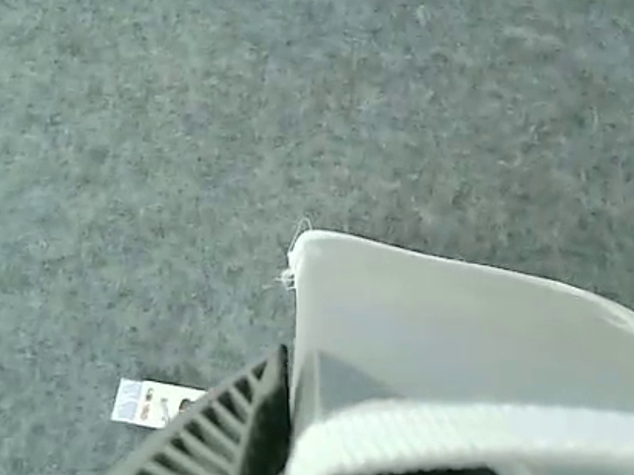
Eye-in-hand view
1. Where along the depth axis is pixel (182, 360), counting from the camera? (in inches) Answer in JSON.
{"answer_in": 11.1}
2. Estimate the camera's range to pixel (181, 289). (in inches) Answer in JSON.
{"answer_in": 11.5}
3. From the camera's point of view, is pixel (90, 13) or pixel (11, 307) farther away? Answer in JSON.
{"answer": "pixel (90, 13)"}
